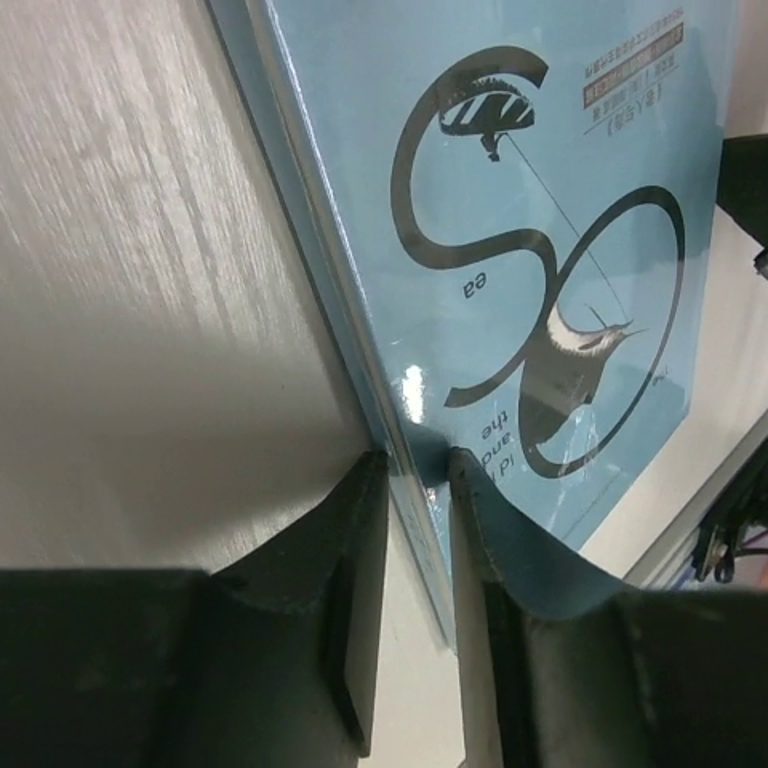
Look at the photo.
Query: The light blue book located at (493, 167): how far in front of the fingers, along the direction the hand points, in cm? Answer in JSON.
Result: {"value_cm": 4.1}
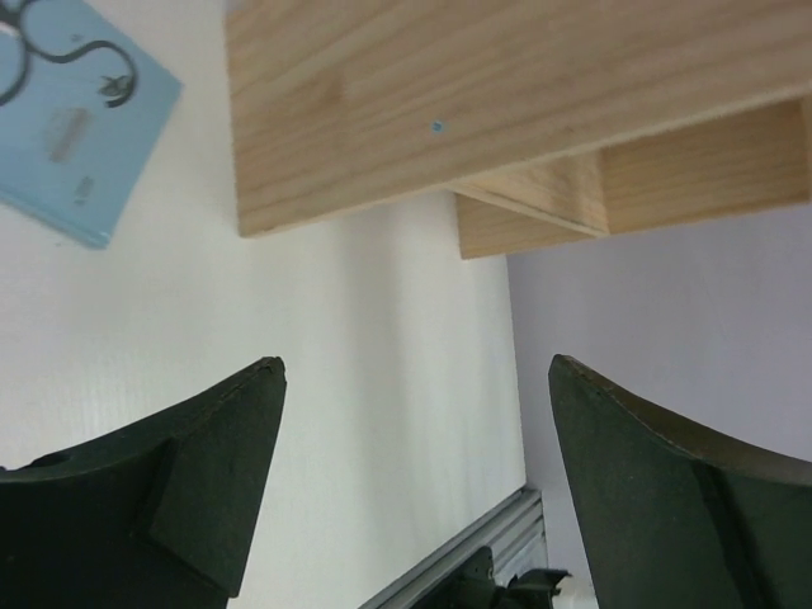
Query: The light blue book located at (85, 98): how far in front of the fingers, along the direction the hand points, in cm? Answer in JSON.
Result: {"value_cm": 23.6}
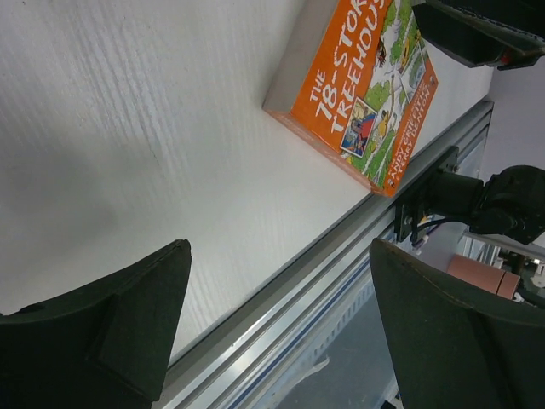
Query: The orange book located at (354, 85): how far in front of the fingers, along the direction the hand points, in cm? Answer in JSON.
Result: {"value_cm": 13.3}
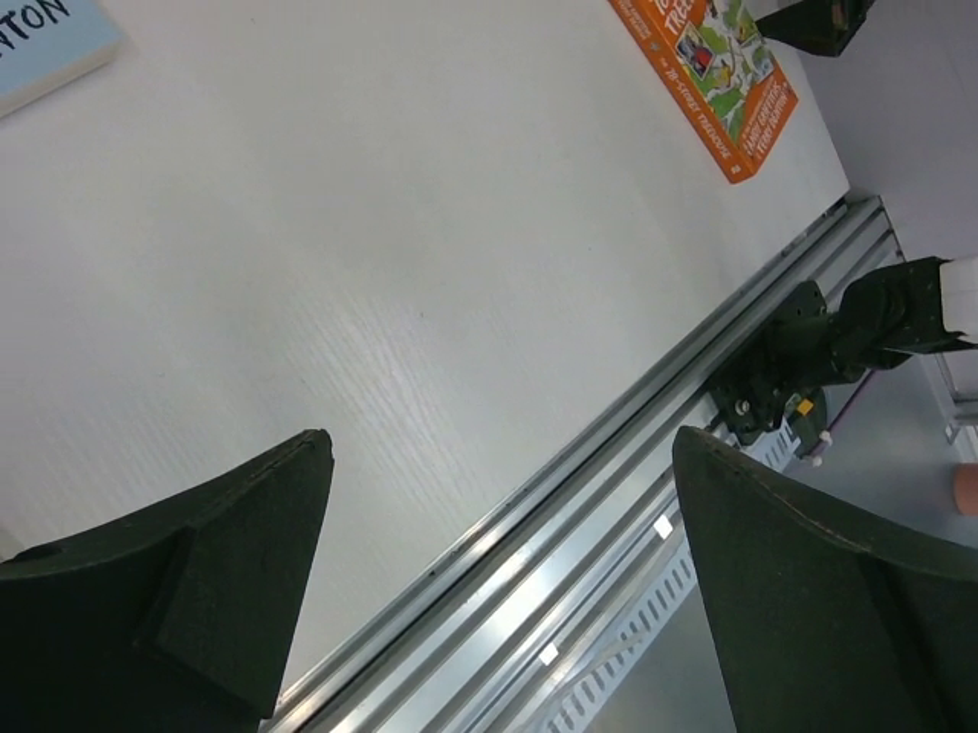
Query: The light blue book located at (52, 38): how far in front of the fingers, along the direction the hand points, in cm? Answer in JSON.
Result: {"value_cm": 18.5}
